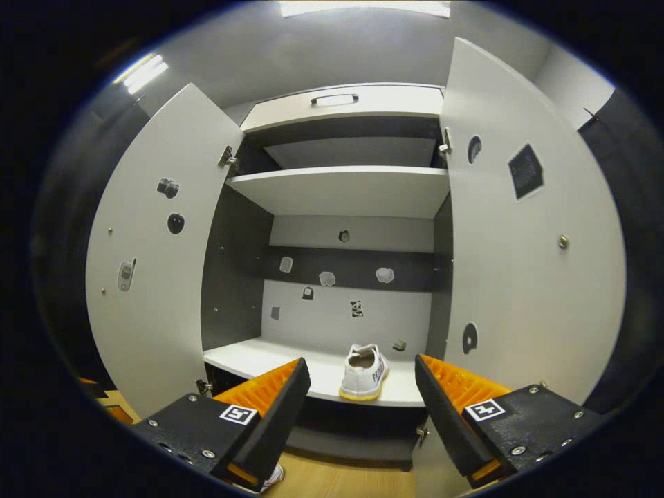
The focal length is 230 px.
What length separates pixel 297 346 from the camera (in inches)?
23.27

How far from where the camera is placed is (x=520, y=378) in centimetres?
8.1

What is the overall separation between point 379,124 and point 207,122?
38.3 cm

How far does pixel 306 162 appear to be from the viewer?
0.628 meters

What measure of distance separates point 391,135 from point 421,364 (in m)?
0.522

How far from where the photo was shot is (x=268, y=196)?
541 mm

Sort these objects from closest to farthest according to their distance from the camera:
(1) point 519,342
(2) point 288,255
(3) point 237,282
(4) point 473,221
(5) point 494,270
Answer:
(1) point 519,342 → (5) point 494,270 → (4) point 473,221 → (3) point 237,282 → (2) point 288,255

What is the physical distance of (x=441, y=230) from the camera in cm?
47.5

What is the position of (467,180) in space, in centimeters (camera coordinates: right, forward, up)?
(17.3, 23.7, 10.4)

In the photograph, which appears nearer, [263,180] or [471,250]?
[471,250]

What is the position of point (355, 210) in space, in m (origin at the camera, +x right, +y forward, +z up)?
(0.065, 0.600, 0.121)

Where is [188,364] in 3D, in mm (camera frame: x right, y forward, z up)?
(-315, 330, -269)

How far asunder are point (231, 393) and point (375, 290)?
0.535 m

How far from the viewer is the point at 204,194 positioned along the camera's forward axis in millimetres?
397

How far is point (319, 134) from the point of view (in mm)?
481

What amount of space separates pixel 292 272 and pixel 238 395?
0.574 metres

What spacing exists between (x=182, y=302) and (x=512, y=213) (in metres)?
0.517

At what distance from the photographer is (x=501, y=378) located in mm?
106

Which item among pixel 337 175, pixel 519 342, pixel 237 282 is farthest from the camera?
pixel 237 282

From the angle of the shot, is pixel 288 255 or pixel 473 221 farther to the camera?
pixel 288 255

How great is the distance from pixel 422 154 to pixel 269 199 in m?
0.429

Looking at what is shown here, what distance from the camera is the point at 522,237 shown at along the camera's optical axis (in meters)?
0.118

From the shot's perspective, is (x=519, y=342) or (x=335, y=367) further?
(x=335, y=367)
